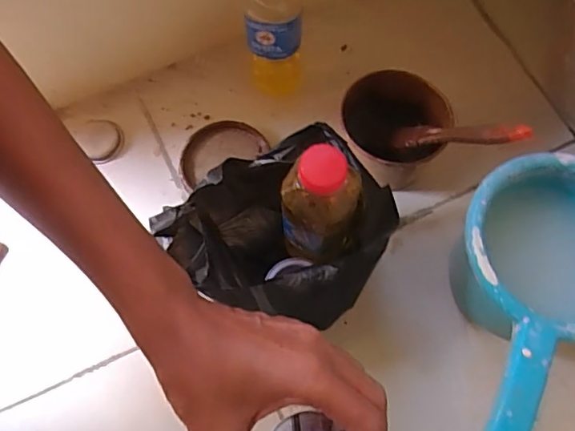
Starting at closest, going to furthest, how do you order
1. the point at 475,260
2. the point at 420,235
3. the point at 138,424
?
the point at 475,260 → the point at 138,424 → the point at 420,235

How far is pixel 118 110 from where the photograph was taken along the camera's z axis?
57.0 centimetres

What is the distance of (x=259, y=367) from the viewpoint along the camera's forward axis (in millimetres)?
257

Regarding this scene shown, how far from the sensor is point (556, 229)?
44.8 centimetres

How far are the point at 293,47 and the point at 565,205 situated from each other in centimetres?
27.8

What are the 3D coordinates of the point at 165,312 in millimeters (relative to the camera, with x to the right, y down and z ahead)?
(-61, 48, 260)

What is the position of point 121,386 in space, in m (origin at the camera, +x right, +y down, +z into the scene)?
(-0.150, 0.155, 0.473)

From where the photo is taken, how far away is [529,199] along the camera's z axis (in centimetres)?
44.4

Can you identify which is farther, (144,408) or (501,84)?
(501,84)

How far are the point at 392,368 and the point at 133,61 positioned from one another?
0.401 m

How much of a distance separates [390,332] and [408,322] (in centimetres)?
1.9

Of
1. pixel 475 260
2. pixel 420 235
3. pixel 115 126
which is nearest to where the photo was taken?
pixel 475 260

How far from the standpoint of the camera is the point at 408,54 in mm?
600

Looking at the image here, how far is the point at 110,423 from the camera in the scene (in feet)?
1.524

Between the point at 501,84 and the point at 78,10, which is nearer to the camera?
the point at 78,10

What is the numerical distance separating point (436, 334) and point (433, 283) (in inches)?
1.86

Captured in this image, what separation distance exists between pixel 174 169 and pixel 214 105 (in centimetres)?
8.4

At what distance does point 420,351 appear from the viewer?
1.567 feet

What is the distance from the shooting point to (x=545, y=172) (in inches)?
16.32

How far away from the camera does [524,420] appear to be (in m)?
0.350

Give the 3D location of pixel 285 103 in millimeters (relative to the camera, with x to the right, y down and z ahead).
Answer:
(-2, -121, 564)

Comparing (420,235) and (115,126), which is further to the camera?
(115,126)

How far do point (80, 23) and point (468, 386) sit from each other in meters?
0.486
